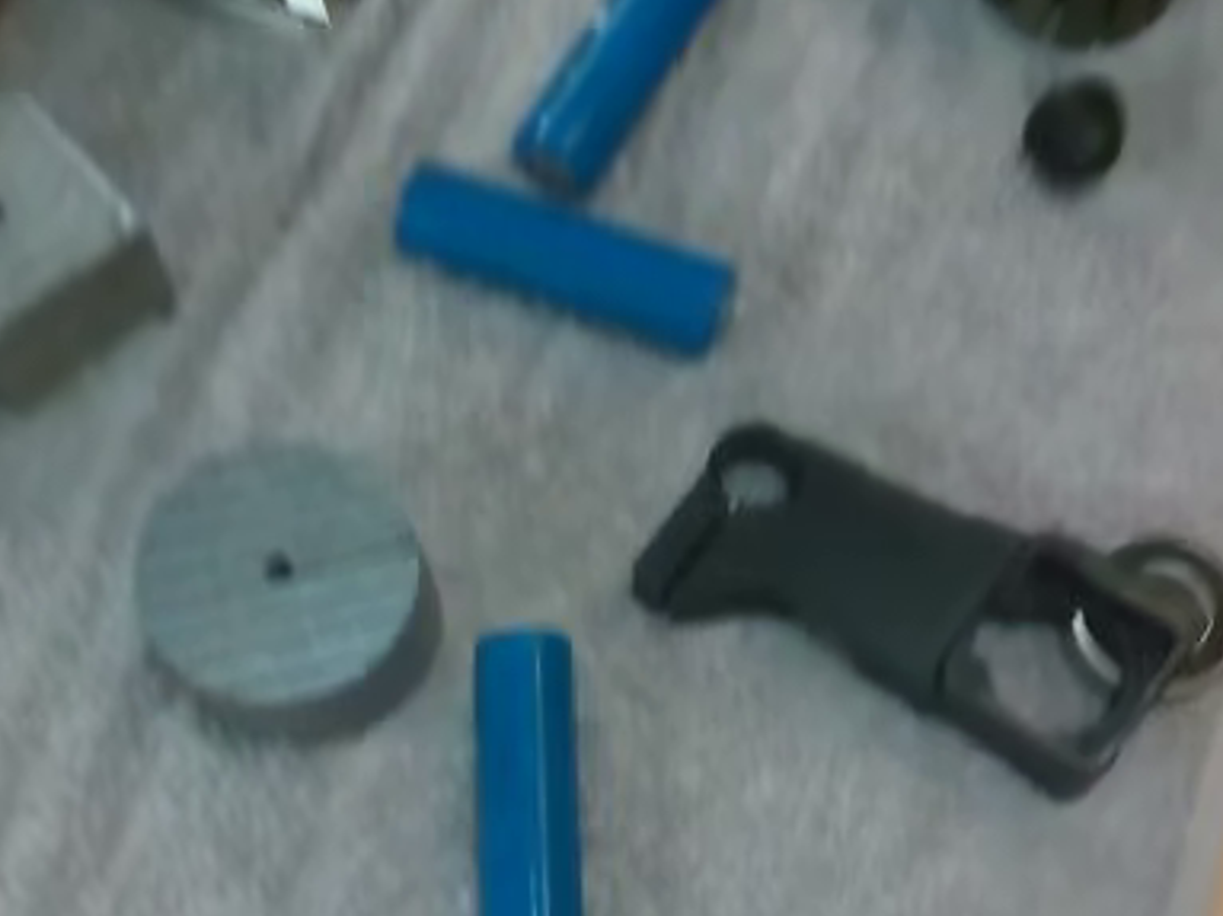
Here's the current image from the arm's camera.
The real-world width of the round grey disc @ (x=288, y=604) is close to 5.1 cm.
